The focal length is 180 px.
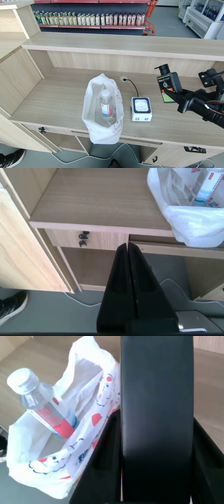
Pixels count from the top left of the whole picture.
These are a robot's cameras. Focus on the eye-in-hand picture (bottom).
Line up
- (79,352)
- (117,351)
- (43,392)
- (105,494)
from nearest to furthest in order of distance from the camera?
(105,494) < (43,392) < (79,352) < (117,351)

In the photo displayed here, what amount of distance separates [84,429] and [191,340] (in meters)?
0.276

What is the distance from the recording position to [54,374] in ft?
2.000

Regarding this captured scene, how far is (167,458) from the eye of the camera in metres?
0.081

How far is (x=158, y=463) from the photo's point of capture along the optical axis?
82 millimetres

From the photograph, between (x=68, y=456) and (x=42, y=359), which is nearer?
(x=68, y=456)

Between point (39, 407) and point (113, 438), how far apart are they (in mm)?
241

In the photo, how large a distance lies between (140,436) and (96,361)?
39.0 cm

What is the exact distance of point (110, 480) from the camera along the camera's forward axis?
0.242ft

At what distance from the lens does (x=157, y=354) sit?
0.252ft

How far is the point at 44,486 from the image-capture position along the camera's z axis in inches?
13.34

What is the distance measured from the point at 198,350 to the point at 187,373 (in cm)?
50.0

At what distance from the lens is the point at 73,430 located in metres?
0.379

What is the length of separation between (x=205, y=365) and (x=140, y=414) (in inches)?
18.33

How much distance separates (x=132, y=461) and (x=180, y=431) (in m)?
0.026

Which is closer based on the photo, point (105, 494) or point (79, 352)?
point (105, 494)

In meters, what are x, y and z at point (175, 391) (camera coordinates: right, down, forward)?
(0.028, -0.013, 0.077)

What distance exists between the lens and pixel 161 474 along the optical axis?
82 mm

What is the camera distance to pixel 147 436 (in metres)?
0.081

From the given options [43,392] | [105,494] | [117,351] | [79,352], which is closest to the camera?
[105,494]

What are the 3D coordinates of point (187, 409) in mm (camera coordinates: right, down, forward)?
(34, -5, 78)

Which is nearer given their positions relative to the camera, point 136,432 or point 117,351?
point 136,432

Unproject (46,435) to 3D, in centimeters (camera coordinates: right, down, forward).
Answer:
(-15.5, 3.7, 45.2)
